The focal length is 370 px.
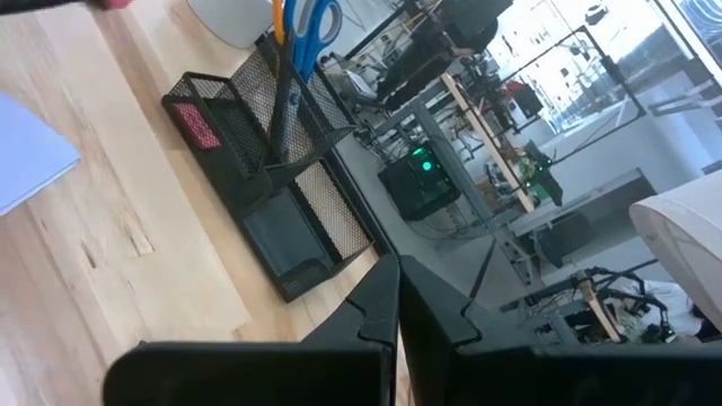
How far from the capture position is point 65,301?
0.613ft

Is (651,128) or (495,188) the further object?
(651,128)

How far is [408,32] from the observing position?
309.0cm

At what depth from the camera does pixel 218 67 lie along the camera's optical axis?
0.41m

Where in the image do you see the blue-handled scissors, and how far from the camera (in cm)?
[301, 23], 32.6 cm

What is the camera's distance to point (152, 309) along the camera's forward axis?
0.22 m

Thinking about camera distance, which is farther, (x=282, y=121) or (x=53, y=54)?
(x=282, y=121)

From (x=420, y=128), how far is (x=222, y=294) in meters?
2.95

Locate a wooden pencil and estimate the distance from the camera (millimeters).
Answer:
[276, 20], 310 millimeters

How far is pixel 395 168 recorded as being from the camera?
9.426ft

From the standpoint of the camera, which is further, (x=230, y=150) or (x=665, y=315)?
(x=665, y=315)

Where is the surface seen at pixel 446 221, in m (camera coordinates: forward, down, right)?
(3.262, 0.148, 0.746)

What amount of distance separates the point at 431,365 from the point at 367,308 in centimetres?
1.7

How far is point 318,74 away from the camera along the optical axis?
0.35m

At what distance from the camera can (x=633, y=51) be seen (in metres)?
3.17

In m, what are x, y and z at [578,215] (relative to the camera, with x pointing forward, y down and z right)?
(4.164, 0.125, 2.470)

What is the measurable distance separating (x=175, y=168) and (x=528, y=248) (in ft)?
15.55

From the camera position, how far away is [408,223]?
114.38 inches

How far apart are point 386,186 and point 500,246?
2374 mm
